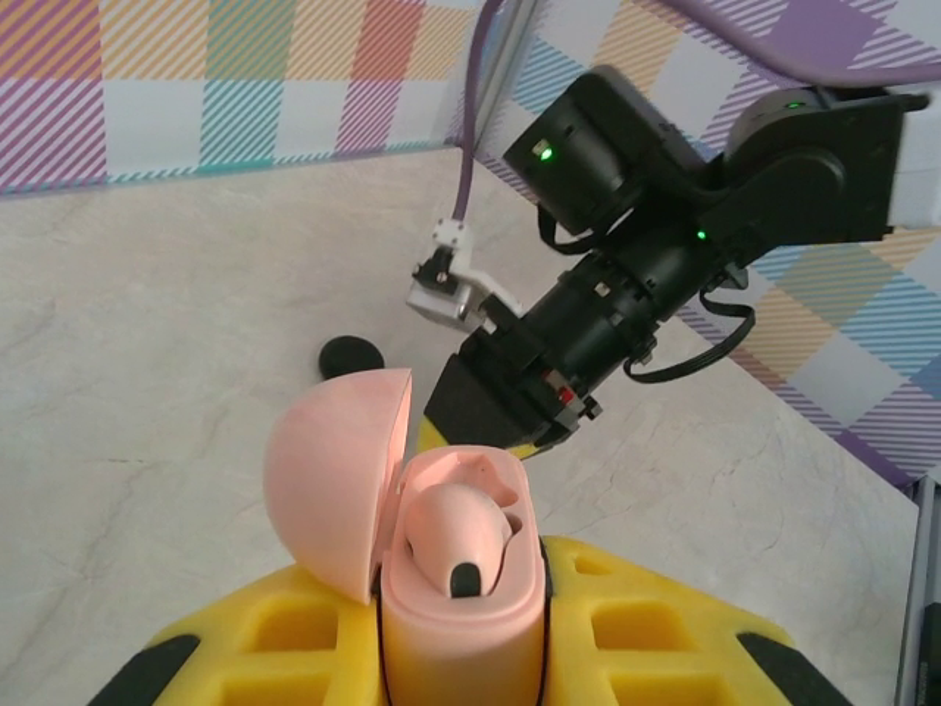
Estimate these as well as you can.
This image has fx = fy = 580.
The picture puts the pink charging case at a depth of 62mm.
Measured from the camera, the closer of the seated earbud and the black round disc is the seated earbud.
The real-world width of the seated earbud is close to 12mm.
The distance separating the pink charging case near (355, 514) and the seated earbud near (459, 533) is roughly 12mm.
